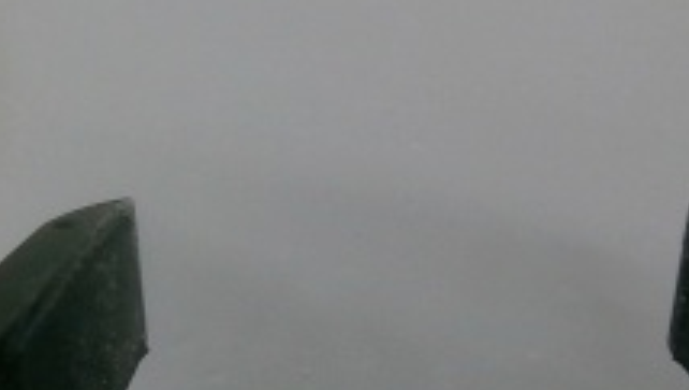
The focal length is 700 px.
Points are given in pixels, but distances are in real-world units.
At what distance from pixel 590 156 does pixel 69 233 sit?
11.8 centimetres

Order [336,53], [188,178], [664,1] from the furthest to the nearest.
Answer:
1. [664,1]
2. [336,53]
3. [188,178]

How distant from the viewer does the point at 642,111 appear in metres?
0.170

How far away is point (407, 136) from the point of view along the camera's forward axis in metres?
0.161

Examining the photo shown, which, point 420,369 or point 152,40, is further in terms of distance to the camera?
point 152,40

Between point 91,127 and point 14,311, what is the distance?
99mm

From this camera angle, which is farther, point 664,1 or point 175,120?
point 664,1

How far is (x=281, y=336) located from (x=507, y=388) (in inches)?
1.61

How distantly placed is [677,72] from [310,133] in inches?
3.85

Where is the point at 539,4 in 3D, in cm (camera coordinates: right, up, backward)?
(5.5, 5.4, -19.7)

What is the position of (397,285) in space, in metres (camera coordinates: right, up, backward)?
(0.010, -0.017, -0.135)

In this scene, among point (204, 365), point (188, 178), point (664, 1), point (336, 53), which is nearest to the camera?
point (204, 365)

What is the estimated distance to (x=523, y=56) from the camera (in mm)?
182

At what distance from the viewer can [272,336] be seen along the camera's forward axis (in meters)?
0.126

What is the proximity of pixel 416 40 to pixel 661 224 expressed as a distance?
0.077 meters

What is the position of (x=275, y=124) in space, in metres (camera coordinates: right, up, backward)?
(-0.016, 0.016, -0.162)

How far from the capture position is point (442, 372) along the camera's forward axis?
123 millimetres

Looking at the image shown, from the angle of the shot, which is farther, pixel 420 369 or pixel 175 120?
pixel 175 120

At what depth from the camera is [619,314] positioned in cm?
13.2

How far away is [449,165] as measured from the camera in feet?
0.510

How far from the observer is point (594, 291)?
0.135 m

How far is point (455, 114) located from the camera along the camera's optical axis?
0.166m

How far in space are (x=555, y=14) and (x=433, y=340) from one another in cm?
11.1
